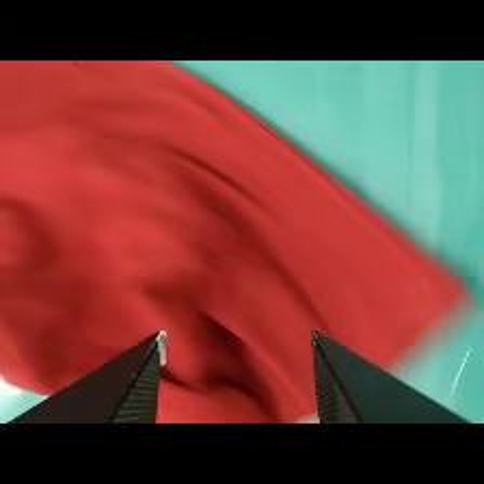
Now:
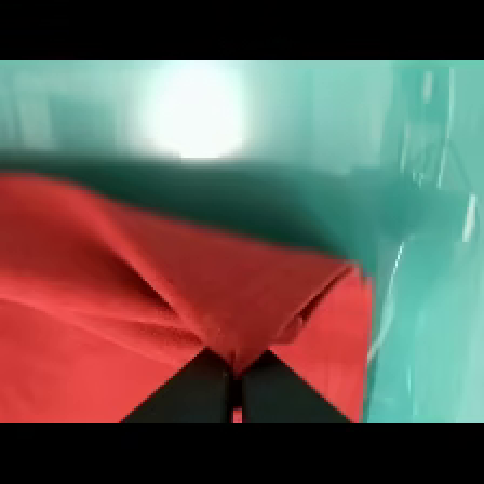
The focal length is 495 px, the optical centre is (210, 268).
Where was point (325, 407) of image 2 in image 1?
on the gripper
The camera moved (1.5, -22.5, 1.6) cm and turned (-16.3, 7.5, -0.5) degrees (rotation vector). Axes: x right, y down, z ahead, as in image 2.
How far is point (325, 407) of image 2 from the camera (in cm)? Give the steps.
In image 1: it moves with the camera, so can't triangulate
Estimated depth ≈ 13.3 cm
